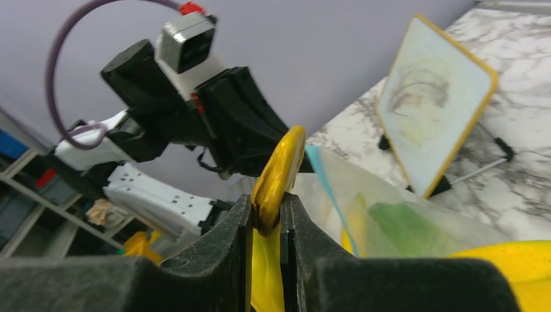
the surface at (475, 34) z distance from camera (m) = 0.692
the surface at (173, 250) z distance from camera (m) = 0.892
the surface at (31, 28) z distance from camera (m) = 0.640
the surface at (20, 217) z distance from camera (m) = 2.142
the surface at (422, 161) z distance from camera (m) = 0.473
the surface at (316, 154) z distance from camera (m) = 0.290
